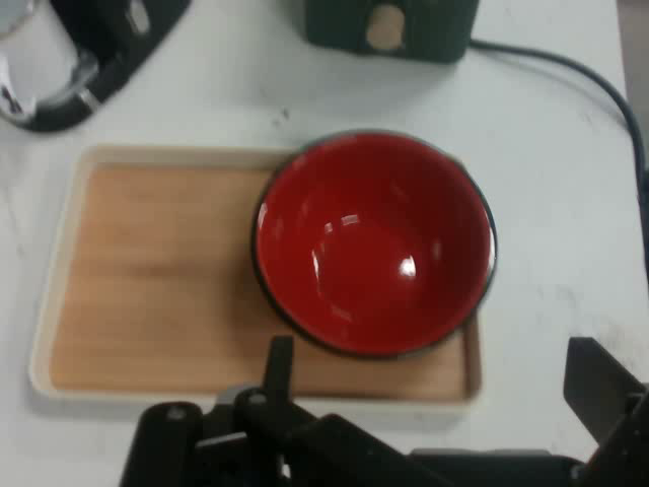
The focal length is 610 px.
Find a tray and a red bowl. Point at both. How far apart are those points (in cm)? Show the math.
Tray: at (152, 274), depth ≈ 44.1 cm
Red bowl: at (373, 241), depth ≈ 44.2 cm
Difference in the image plane ≈ 16.0 cm
Depth difference = 44.2 - 44.1 = 0.1 cm
Distance = √(difference in the image plane² + depth difference²) = √(16.0² + 0.1²) = 16.0 cm
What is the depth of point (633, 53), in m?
1.29
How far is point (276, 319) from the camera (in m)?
0.43
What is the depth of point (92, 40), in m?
0.48
